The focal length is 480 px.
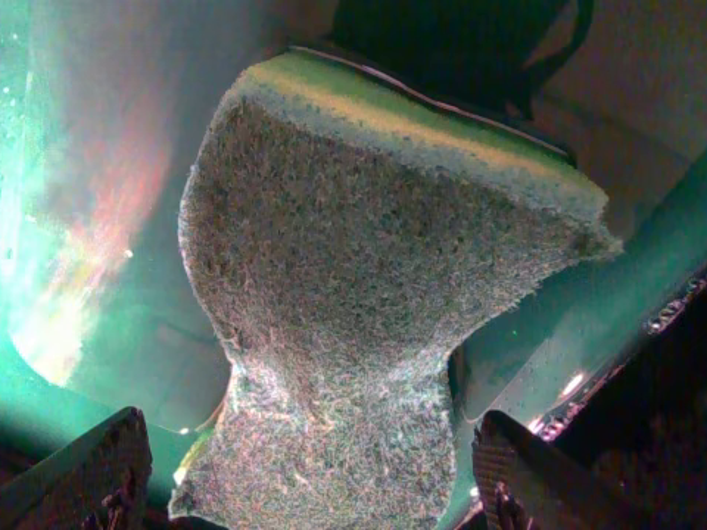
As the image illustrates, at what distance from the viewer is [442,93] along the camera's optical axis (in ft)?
0.310

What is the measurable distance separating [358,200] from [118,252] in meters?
0.078

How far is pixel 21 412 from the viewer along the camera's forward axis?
15.5 centimetres

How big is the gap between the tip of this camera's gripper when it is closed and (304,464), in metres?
0.020

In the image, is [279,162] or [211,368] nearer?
[279,162]

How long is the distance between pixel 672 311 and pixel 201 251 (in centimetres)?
10.2

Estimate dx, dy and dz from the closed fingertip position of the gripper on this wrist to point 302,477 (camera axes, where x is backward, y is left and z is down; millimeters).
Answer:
(-17, 3, 16)

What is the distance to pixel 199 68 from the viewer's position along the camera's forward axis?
96 mm

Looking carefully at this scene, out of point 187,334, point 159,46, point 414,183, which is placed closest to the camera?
point 414,183

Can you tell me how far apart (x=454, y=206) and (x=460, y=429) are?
0.284ft

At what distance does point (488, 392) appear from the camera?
0.129 meters

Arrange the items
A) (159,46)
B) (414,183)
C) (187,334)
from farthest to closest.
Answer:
(187,334)
(159,46)
(414,183)

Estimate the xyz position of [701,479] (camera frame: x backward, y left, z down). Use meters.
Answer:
(-0.095, -0.065, 0.040)

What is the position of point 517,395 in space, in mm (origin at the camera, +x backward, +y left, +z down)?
(-128, -42, 34)

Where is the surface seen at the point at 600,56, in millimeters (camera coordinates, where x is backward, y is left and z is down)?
(-89, -44, -37)

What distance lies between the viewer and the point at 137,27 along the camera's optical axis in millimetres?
93

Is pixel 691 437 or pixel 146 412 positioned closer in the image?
pixel 691 437

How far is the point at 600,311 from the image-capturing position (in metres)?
0.114

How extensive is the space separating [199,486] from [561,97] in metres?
0.124

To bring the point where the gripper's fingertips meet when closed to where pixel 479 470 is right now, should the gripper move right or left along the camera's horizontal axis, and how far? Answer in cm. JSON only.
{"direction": "right", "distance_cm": 3.5}

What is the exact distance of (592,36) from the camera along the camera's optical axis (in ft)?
0.287

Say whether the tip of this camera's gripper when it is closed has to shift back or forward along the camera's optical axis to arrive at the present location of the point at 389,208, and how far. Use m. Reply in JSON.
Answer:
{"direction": "back", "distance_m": 0.023}

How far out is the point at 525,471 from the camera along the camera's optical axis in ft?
0.255

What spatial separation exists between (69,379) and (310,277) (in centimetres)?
11.0

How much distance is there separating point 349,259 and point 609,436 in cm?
8.1

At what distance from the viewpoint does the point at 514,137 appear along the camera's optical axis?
0.094 meters

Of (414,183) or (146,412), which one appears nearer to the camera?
(414,183)
